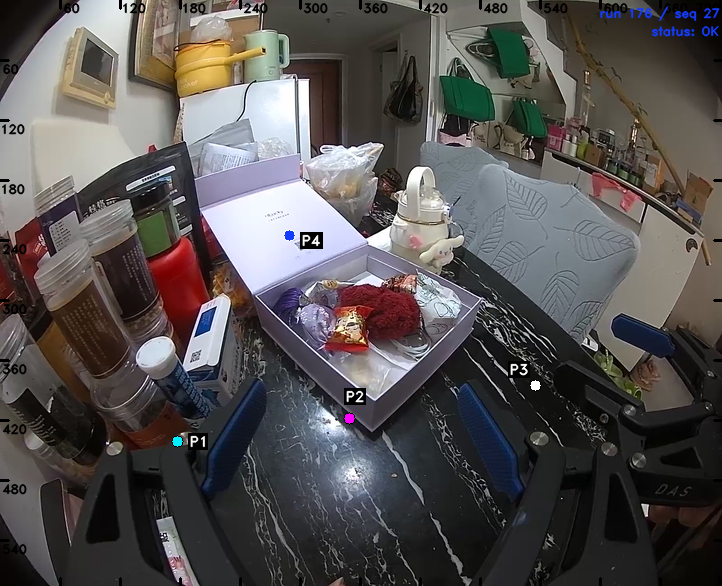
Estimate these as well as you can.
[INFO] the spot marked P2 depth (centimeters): 28.1
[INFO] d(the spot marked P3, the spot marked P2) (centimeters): 24.7
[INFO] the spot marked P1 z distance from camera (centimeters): 6.6
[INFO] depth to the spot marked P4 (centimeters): 42.8
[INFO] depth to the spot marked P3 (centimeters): 30.4
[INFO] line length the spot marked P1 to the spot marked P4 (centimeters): 39.8
